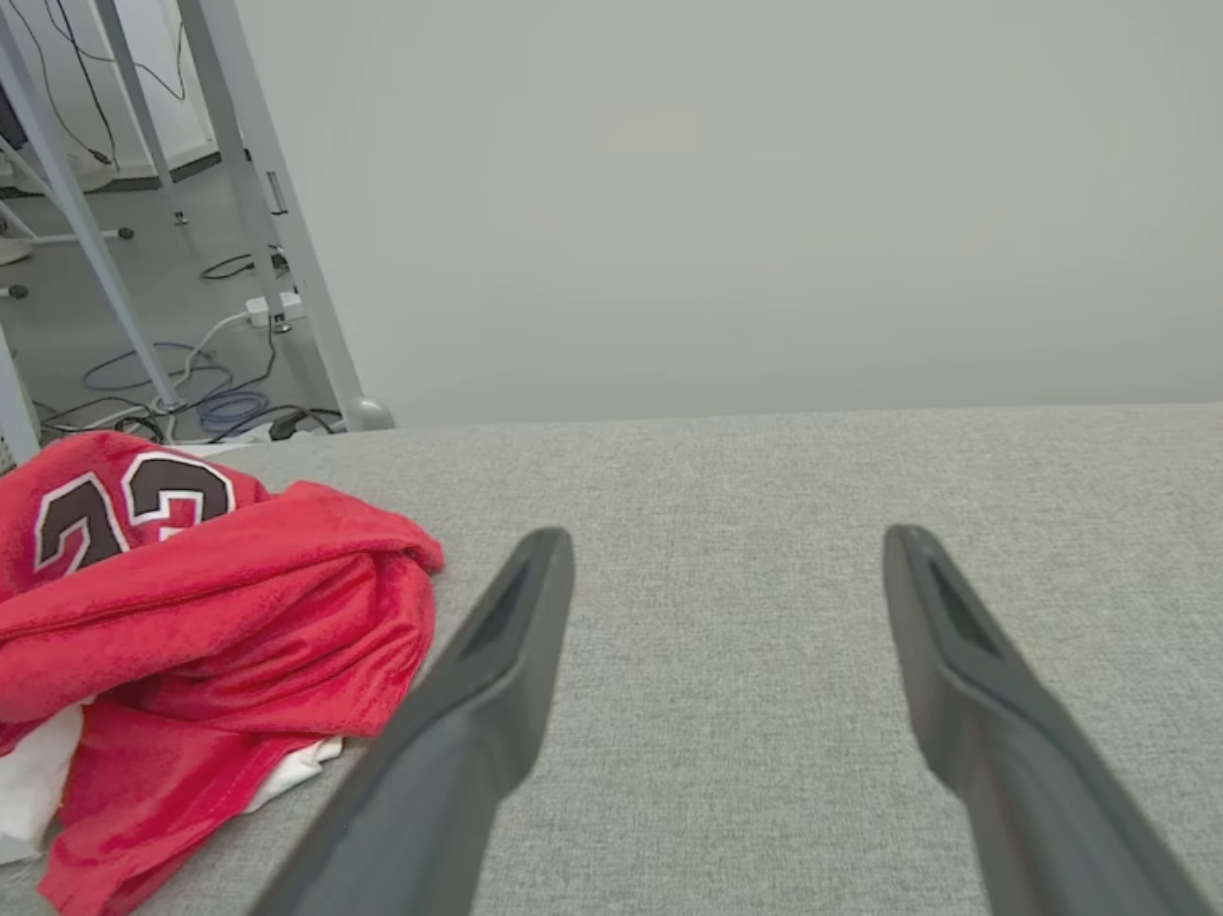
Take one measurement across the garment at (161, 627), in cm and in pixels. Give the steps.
Physical span ≈ 13.2 cm
Endpoints: (37, 457), (269, 775)
Apparent span = √((269 − 37)² + (775 − 457)²) = 394 px
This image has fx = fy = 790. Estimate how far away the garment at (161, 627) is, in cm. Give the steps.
Distance from the camera = focal length × physical span / apparent span = 790 × 13.2 / 394 = 26.5 cm
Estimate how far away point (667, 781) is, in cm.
25.8
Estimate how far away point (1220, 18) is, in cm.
50.2
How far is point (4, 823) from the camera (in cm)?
23.6
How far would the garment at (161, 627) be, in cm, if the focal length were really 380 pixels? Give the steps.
Distance from the camera = focal length × physical span / apparent span = 380 × 13.2 / 394 = 12.7 cm
